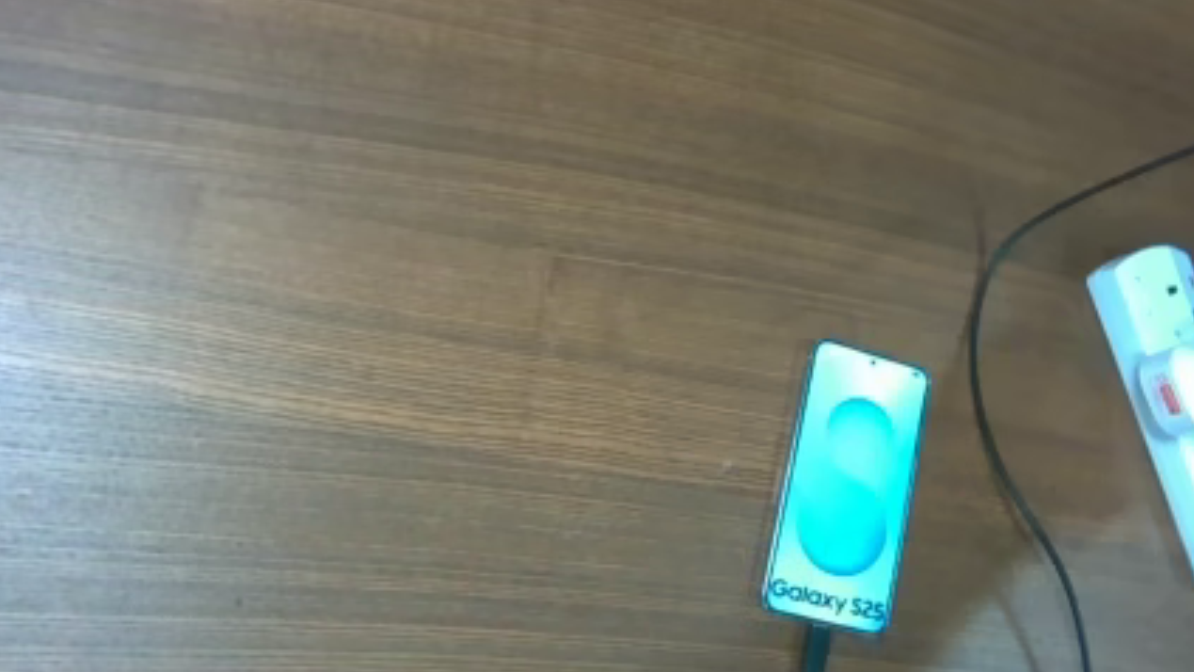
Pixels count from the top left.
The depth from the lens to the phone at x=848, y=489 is 48.2 centimeters.
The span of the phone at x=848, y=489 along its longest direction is 14.2 centimeters.
